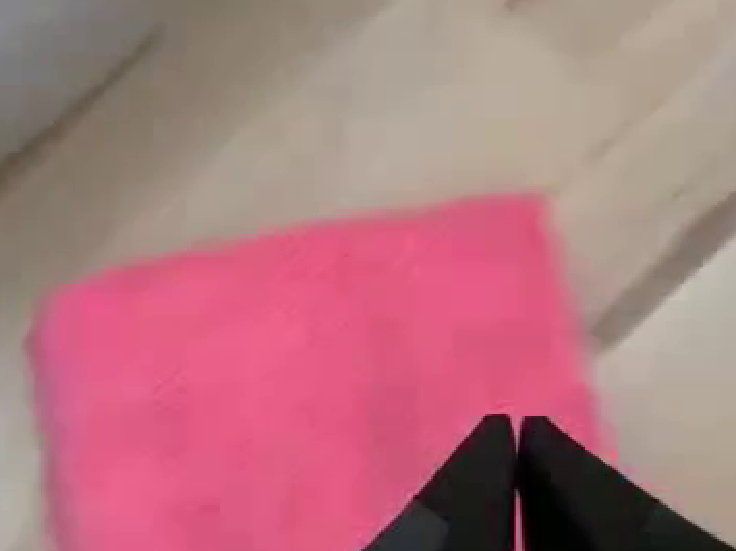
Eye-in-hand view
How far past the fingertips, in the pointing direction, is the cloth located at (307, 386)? 3.7 inches more.
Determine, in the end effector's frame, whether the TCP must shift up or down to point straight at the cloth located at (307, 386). Shift down.
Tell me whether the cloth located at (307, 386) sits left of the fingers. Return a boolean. true
